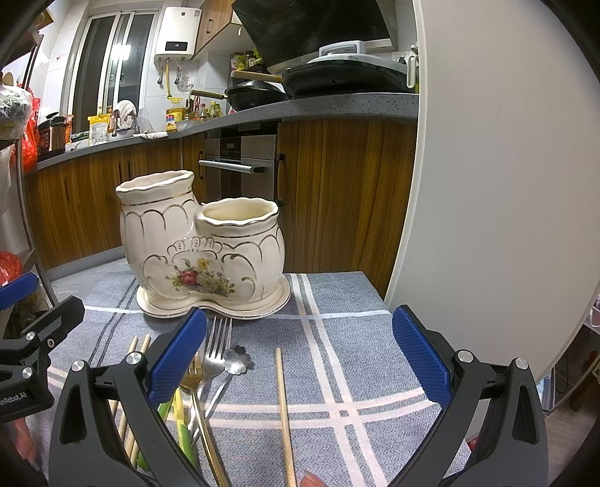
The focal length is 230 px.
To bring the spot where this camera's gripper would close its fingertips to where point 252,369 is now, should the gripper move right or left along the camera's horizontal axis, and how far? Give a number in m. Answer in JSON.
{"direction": "left", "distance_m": 0.042}

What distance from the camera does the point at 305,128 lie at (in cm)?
50.1

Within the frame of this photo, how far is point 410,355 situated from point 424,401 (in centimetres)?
12.4

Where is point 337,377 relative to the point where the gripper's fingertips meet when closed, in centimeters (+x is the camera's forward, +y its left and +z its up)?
(5.1, -3.5, -8.1)

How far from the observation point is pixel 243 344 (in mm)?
213

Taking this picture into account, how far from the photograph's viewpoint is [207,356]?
0.19 meters

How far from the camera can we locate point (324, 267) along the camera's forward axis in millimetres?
577

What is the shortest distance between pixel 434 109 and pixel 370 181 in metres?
0.22

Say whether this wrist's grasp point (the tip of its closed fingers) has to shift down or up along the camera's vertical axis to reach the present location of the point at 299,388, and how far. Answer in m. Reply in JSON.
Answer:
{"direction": "down", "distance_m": 0.085}

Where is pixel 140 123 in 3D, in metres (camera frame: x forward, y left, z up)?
(1.334, 1.254, 0.981)

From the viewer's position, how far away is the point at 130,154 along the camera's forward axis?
107.2 cm

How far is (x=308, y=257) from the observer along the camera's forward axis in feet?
2.02

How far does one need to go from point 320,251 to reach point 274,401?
440 millimetres

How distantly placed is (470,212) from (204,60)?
216.2cm

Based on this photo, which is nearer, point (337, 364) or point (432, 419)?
point (432, 419)

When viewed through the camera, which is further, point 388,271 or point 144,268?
point 388,271

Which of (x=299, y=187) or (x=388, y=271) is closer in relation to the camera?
(x=388, y=271)

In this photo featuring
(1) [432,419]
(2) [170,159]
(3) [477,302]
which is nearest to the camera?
(1) [432,419]

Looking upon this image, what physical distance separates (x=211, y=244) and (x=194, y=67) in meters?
2.19

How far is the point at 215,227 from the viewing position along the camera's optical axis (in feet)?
0.61

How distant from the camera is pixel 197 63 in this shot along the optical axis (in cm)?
143.4

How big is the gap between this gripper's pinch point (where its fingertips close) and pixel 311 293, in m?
0.17

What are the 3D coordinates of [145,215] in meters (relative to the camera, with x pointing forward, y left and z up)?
(0.168, 0.132, 0.026)

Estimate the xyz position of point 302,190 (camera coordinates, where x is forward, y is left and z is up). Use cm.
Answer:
(56.7, -1.3, 13.9)

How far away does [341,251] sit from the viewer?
1.716 ft

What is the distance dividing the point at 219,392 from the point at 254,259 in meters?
0.12

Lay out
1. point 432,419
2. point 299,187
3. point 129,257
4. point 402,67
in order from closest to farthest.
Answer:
point 432,419, point 129,257, point 402,67, point 299,187
